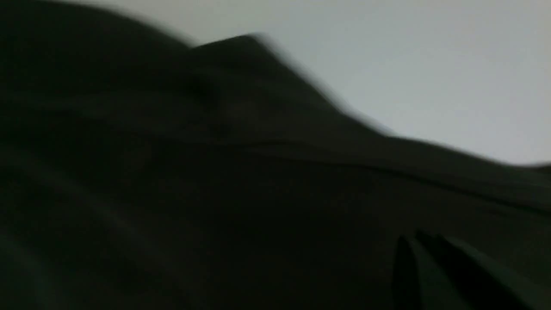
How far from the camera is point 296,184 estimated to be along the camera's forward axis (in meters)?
0.226

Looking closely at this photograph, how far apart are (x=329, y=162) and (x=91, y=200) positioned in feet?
0.476

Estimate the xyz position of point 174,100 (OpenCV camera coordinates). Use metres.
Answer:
(-0.069, -0.039, 0.245)

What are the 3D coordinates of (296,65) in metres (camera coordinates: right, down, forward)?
(0.008, -0.057, 0.229)

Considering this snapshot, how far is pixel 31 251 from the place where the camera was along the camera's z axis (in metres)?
0.232

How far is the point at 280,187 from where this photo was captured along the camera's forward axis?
22.7 centimetres

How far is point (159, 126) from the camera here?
24.5cm

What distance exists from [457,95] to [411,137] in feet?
0.109

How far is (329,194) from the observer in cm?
22.4

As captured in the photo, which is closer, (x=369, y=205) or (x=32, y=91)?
(x=369, y=205)

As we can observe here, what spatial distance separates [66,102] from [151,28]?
7.3 cm

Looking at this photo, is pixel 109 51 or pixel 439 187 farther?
pixel 109 51

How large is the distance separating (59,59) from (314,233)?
0.200 meters

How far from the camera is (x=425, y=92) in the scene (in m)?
0.216

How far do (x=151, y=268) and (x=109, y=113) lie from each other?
0.335ft

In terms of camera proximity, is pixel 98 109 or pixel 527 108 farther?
pixel 98 109

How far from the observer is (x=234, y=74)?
23.6cm

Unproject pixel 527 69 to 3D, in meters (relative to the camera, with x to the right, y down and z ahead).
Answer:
(0.129, -0.049, 0.207)

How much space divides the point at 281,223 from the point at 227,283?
0.046 metres

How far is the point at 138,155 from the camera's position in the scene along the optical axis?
24.2 cm

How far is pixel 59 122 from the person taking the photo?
25.2cm
